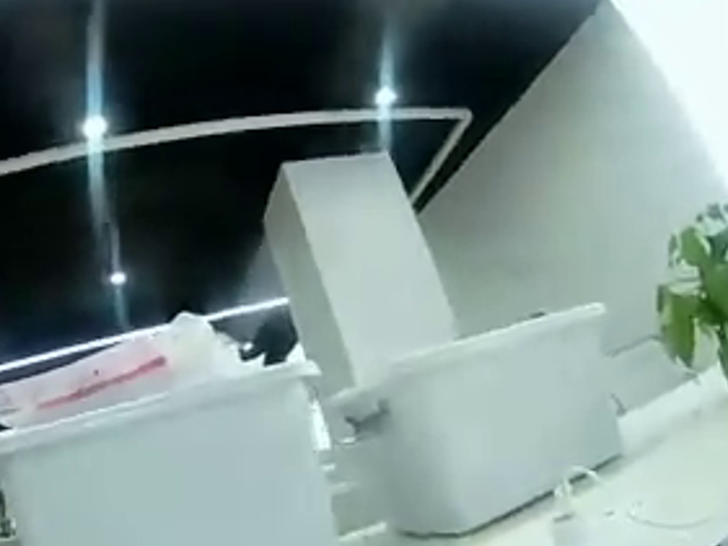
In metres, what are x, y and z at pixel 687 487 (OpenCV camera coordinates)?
(0.343, 0.201, 0.458)

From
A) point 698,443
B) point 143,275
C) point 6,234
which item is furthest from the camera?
point 143,275

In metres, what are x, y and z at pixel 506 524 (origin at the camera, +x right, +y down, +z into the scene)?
(0.189, 0.306, 0.618)

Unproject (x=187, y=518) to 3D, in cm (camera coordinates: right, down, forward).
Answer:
(-19.7, 27.9, 55.2)

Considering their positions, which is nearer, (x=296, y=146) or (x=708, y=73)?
(x=708, y=73)

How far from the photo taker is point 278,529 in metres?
0.588

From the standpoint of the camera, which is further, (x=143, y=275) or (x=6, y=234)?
(x=143, y=275)

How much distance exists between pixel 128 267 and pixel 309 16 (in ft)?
8.553

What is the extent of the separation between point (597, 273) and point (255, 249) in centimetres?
282.9

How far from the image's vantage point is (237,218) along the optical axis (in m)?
4.145

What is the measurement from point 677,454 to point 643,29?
2654mm

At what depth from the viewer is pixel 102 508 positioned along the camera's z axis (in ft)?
1.702

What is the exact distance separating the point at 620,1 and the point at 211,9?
2156 mm

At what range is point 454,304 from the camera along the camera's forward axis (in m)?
4.523

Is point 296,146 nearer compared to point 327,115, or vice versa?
point 327,115

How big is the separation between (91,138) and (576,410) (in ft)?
8.794

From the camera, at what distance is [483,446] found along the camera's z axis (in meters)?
0.673

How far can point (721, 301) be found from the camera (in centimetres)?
76.6

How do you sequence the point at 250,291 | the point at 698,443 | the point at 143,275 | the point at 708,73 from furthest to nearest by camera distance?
the point at 250,291, the point at 143,275, the point at 708,73, the point at 698,443

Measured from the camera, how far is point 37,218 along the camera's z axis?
3.173 meters

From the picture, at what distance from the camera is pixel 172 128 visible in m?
2.793

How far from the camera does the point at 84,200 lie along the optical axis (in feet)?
10.644

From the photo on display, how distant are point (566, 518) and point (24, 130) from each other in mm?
3024
